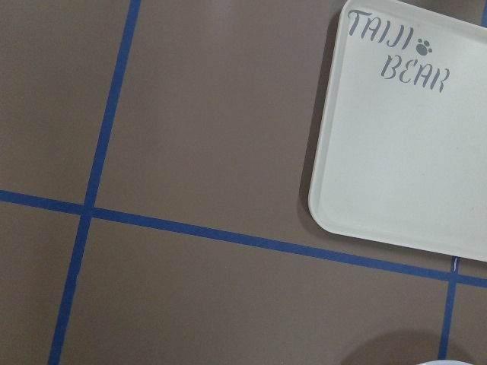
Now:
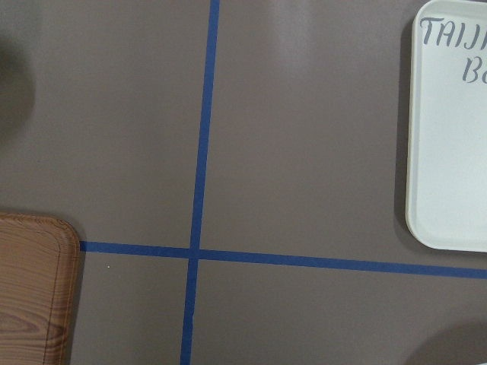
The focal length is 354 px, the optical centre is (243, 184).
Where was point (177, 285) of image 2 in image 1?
[65, 242]
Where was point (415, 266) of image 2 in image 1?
[312, 249]
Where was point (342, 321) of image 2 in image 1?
[233, 295]
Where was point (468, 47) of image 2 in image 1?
[390, 45]
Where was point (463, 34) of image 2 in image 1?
[388, 32]
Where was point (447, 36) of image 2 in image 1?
[372, 31]
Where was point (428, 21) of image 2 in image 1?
[356, 14]
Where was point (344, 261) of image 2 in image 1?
[243, 236]
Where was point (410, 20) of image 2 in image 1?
[339, 10]
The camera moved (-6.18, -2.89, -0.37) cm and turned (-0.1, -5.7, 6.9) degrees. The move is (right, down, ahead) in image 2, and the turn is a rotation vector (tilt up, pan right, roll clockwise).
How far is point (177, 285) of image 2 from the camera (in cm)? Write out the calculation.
Same point in image 1: (65, 242)
Lens distortion: small
With the camera's turn undone = (65, 242) rotated by (0.1, 5.7, -6.9) degrees = (115, 257)
Shift in x = 115 − 177 = -62 px
Pixels from centre = 115 − 243 = -128 px
Depth = (focal length × move right − pixels from centre × move ahead) / shift = (354 × (-6.18) − (-128) × (-0.37)) / (-62) = (-2187.72 − 47.36) / (-62) = -2235.08 / (-62) = 36.0 cm
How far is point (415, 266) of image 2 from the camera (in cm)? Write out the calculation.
Same point in image 1: (312, 249)
Lens distortion: small
With the camera's turn undone = (312, 249) rotated by (0.1, 5.7, -6.9) degrees = (357, 239)
Shift in x = 357 − 415 = -58 px
Pixels from centre = 357 − 243 = 114 px
Depth = (focal length × move right − pixels from centre × move ahead) / shift = (354 × (-6.18) − 114 × (-0.37)) / (-58) = (-2187.72 − (-42.18)) / (-58) = -2145.54 / (-58) = 37.0 cm
